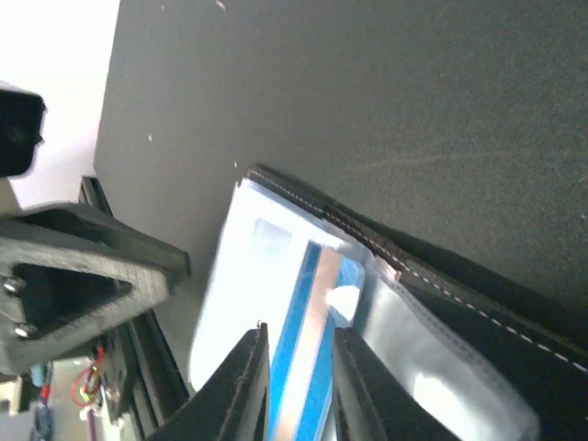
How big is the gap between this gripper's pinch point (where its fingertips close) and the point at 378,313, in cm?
2.4

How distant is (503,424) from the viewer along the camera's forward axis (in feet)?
0.250

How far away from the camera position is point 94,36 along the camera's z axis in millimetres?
507

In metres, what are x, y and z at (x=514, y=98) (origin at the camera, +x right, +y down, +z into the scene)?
(0.053, -0.029, 0.085)

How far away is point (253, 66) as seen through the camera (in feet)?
0.594

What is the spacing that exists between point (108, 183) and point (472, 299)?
0.440 metres

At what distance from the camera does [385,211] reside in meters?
0.112

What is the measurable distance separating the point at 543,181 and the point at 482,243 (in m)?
0.019

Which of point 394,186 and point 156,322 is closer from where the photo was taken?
point 394,186

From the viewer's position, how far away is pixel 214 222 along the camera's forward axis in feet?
0.668

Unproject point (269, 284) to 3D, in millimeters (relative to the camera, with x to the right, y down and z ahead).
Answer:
(-8, 23, 133)

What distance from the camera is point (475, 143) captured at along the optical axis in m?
0.091

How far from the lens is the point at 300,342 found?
11.8 centimetres

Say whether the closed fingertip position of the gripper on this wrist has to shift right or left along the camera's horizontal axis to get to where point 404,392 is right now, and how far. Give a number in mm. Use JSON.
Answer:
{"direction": "right", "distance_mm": 17}

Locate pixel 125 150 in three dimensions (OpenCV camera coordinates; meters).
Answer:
(-0.175, -0.076, 0.379)

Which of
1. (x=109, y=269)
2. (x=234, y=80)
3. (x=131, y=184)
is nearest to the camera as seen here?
(x=109, y=269)

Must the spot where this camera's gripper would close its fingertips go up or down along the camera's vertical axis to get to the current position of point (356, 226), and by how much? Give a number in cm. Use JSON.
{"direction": "up", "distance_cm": 3.2}

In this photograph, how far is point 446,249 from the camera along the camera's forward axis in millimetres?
96

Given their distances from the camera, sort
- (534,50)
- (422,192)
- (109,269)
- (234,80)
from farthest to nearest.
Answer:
(234,80) > (109,269) > (422,192) > (534,50)

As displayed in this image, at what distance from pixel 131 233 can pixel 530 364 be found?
0.555 feet

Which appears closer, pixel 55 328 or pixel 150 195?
pixel 55 328

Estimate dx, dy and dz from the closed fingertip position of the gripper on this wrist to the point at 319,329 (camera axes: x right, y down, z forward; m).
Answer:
(0.006, 0.000, 0.017)

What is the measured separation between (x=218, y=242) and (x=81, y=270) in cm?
6.8

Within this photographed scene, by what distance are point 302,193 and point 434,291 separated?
65 mm

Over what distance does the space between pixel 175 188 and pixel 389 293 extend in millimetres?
196

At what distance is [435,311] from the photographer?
0.094m
